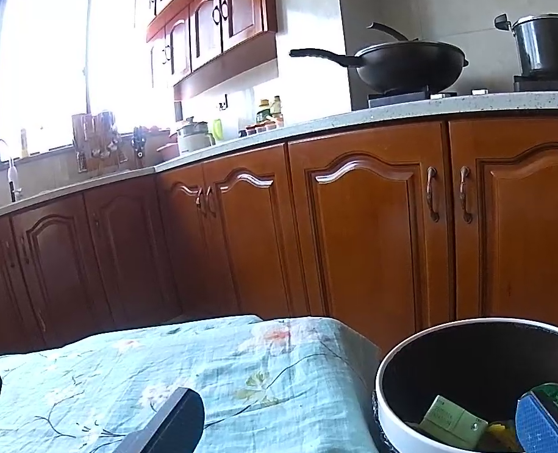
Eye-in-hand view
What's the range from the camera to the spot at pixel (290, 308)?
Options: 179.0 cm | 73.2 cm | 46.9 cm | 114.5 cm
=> 114.5 cm
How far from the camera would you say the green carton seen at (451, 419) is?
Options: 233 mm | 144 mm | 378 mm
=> 233 mm
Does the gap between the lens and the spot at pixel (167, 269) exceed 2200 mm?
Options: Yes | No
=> No
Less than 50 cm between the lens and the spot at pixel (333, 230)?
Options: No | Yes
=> No
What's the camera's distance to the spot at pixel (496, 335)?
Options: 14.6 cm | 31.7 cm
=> 31.7 cm
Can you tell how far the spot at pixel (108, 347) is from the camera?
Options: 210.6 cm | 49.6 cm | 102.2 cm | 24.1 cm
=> 49.6 cm
